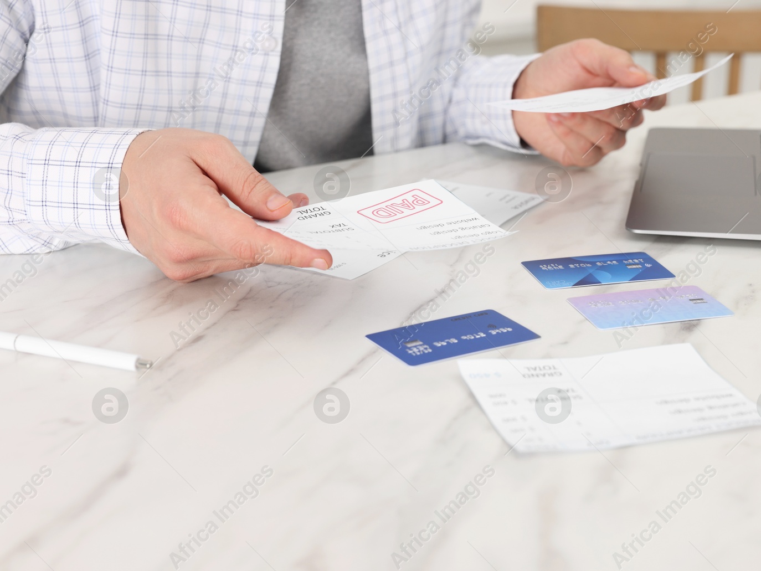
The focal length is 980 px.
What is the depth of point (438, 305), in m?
0.554
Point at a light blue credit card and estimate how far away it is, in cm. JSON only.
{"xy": [648, 307], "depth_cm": 54.4}
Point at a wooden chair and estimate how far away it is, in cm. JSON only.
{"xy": [688, 32], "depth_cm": 114.5}
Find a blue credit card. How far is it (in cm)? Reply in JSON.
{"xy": [451, 337], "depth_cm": 51.6}
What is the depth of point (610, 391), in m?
0.466
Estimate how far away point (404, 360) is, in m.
0.497
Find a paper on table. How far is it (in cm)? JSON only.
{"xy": [607, 400], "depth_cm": 46.0}
